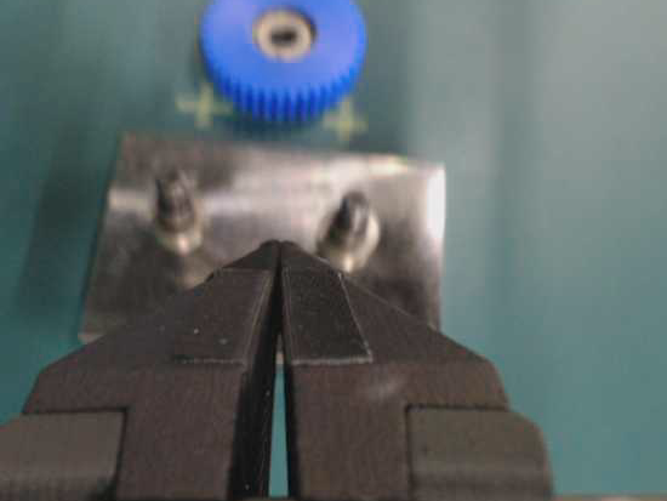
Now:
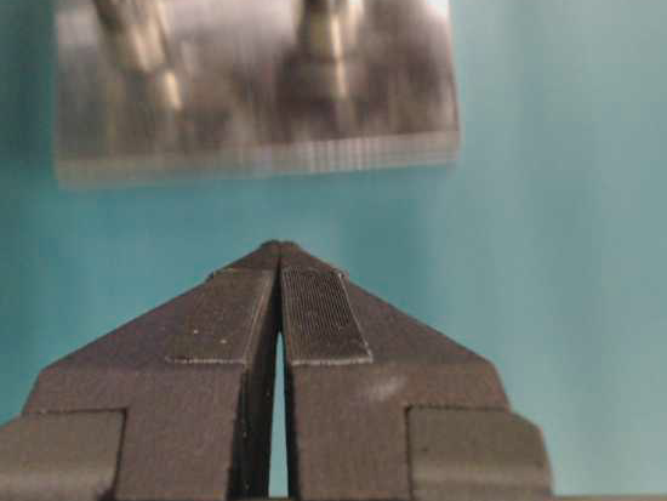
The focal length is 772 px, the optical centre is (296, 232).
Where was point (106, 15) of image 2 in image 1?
[162, 207]
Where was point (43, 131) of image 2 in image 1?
[75, 292]
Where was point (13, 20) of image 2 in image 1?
[70, 191]
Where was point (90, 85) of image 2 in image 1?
[131, 262]
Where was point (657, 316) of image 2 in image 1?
out of view
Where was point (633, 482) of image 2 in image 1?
out of view
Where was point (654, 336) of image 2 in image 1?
out of view
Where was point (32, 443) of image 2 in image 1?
on the gripper
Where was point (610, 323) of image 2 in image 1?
out of view
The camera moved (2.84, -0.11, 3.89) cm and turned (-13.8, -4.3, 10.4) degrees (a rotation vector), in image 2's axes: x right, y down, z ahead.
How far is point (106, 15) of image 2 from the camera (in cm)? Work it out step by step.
In image 1: (162, 207)
Lens distortion: small
With the camera's turn undone = (162, 207) rotated by (13.8, 4.3, -10.4) degrees = (198, 38)
Parallax in x = 198 - 106 = 92 px
Pixels from centre = 198 - 296 = -98 px
Depth = (focal length * move right - pixels from centre * move ahead) / parallax = (772 * 2.84 - (-98) * 3.89) / 92 = (2192.48 - (-381.22)) / 92 = 2573.7 / 92 = 28.0 cm
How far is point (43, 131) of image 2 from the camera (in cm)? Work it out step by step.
In image 1: (75, 292)
Lens distortion: small
With the camera's turn undone = (75, 292) rotated by (13.8, 4.3, -10.4) degrees = (133, 140)
Parallax in x = 133 - 43 = 90 px
Pixels from centre = 133 - 296 = -163 px
Depth = (focal length * move right - pixels from centre * move ahead) / parallax = (772 * 2.84 - (-163) * 3.89) / 90 = (2192.48 - (-634.07)) / 90 = 2826.55 / 90 = 31.4 cm
